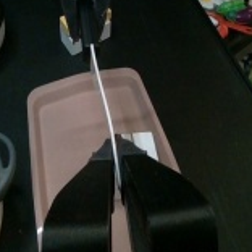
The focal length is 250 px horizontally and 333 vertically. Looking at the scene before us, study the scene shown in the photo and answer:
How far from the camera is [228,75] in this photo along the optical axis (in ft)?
1.255

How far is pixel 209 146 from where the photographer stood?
31.6 centimetres

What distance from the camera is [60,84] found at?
32.4cm

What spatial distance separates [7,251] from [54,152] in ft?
0.288

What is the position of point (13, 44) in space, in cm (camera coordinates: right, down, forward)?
(-17.1, -9.3, 37.2)

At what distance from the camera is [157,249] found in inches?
2.88

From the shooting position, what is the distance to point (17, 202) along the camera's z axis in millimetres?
255

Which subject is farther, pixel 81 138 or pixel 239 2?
pixel 239 2

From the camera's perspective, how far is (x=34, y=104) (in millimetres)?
304

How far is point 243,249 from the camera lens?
0.258 m

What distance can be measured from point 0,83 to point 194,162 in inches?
10.32

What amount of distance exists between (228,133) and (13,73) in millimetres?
294

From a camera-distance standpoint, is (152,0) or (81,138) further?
(152,0)

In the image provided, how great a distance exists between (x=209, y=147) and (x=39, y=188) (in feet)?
0.654

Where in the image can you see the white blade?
(102, 92)

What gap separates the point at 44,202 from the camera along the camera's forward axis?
0.249 m

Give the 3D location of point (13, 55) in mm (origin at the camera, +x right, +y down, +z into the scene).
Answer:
(-166, -78, 360)

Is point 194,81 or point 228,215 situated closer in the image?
point 228,215
